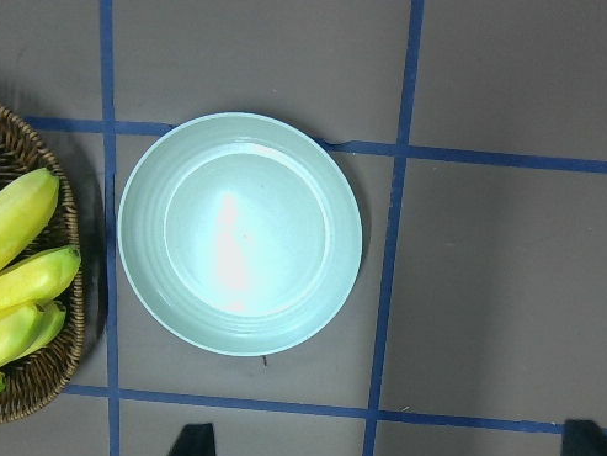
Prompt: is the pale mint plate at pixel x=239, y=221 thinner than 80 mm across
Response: no

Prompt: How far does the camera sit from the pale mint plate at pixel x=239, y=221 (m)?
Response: 0.477 m

